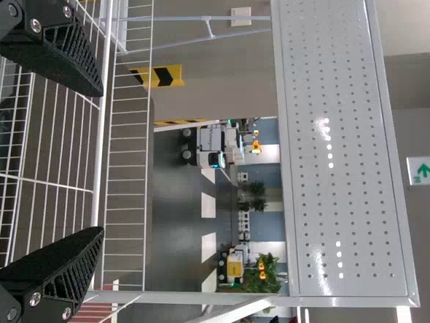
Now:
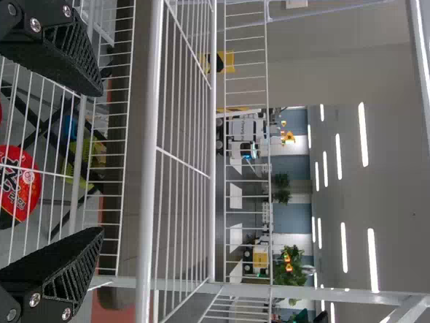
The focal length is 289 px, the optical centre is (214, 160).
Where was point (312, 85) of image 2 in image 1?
hidden
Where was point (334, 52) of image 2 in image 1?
hidden
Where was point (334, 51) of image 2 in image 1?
hidden
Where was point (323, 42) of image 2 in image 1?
hidden
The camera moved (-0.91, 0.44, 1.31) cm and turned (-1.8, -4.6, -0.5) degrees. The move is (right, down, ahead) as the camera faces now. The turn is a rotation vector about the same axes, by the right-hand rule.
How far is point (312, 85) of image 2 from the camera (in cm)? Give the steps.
Match in image 1: hidden, so can't triangulate
Depth: about 192.6 cm
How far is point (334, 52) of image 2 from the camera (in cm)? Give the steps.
Match in image 1: hidden, so can't triangulate
Depth: about 153.1 cm
